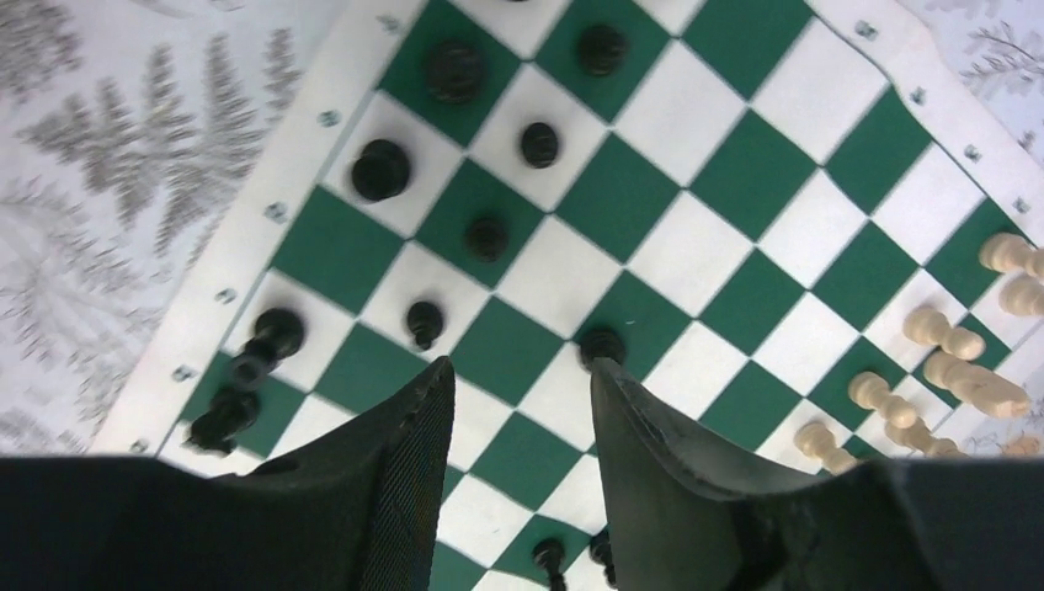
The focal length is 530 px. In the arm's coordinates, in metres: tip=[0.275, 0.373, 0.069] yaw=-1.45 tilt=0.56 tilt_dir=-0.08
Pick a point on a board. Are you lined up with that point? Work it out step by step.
Board: pixel (751, 214)
Going straight down, the gripper lands at: (506, 299)
Offset right in the picture ≈ 0.096 m
Offset up in the picture ≈ 0.031 m
Picture right, in the arm's axes = (cos(yaw), sin(yaw)) = (cos(-1.45), sin(-1.45)) = (0.121, -0.993)
Picture up, in the arm's axes = (-sin(yaw), cos(yaw)) = (0.993, 0.121)
Move = offset right * picture right + offset up * picture up = 0.096 * (0.121, -0.993) + 0.031 * (0.993, 0.121) = (0.042, -0.092) m
Target = tip + move = (0.275, 0.373) + (0.042, -0.092) = (0.317, 0.281) m
Length of the move = sqrt(0.042^2 + (-0.092)^2) = 0.101 m
Lined up (within 0.02 m)? 0.101 >= 0.02, so no
